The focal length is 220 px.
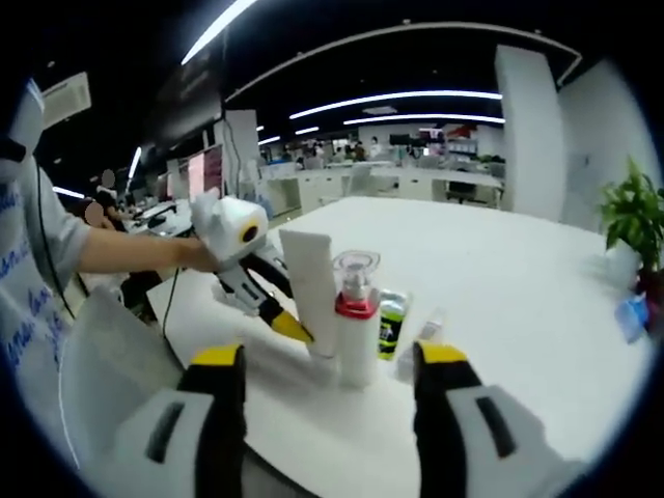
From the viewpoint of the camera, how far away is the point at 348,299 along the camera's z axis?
0.188 m

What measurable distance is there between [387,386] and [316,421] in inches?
3.72

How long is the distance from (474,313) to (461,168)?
3.768 metres

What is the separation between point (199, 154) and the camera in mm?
735

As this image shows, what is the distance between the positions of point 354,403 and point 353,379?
0.031 metres

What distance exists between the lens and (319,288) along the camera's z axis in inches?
8.00

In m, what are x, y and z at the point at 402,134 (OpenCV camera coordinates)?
(1.712, -2.687, 4.446)

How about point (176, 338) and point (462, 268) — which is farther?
point (462, 268)

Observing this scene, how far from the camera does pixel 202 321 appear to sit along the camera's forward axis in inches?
14.29

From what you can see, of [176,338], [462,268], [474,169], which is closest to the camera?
[176,338]

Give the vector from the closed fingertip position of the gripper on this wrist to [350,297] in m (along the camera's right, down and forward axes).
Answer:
(0.007, -0.012, 0.059)

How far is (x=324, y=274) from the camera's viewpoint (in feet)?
0.639

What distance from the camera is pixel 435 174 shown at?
7.676ft

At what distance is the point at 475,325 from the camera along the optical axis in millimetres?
275

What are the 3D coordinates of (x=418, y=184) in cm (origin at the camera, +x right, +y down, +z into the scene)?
(97.8, -70.1, 218.1)

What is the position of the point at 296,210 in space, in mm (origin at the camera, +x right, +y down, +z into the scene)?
(-638, -720, 4078)

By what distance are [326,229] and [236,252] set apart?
0.558m

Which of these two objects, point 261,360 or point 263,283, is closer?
point 261,360

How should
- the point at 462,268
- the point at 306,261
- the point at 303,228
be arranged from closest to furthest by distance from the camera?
the point at 306,261
the point at 462,268
the point at 303,228

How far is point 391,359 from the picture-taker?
0.256 m

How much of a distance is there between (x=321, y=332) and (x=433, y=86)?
15.494ft

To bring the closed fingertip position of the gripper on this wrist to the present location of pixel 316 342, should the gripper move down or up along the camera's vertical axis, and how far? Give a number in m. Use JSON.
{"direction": "down", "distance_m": 0.054}

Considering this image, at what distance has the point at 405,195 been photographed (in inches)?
91.49

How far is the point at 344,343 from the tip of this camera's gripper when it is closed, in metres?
0.085

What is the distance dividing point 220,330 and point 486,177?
10.110 feet

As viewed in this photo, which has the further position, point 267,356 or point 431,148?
point 431,148

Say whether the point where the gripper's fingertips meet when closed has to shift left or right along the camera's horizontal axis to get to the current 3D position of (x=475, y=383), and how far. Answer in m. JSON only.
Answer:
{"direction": "right", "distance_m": 0.038}
